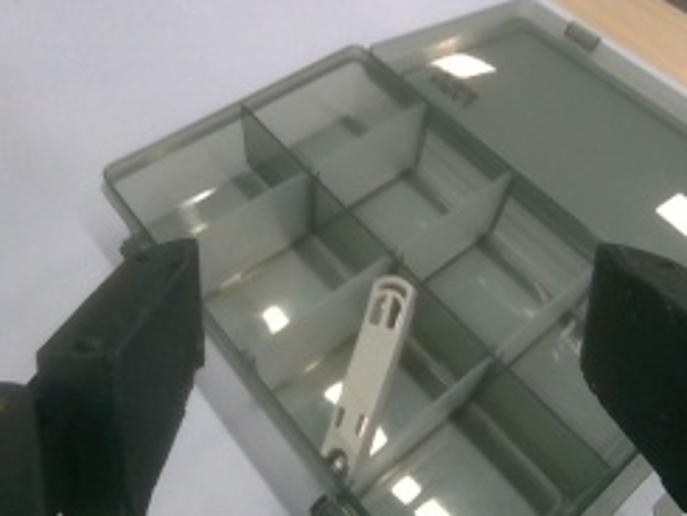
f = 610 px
Measure the surface at (674, 99) to the white plastic strip at pixel (371, 371), straight line. -> Approx. 0.230 m.
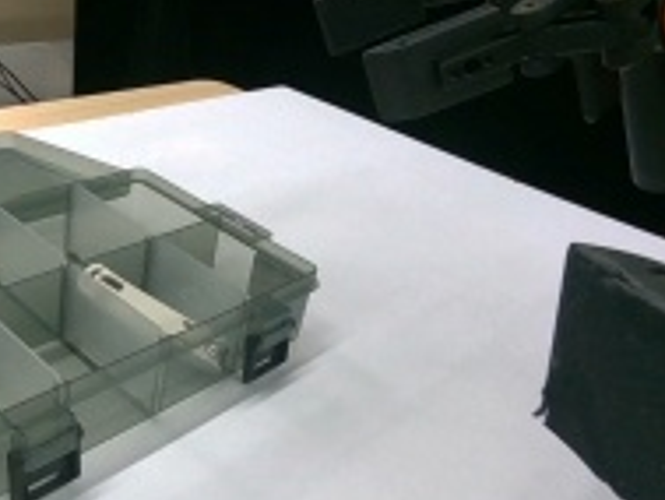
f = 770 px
Measure the surface at (455, 413) to the surface at (19, 265), straight line. -> Approx. 0.210 m.
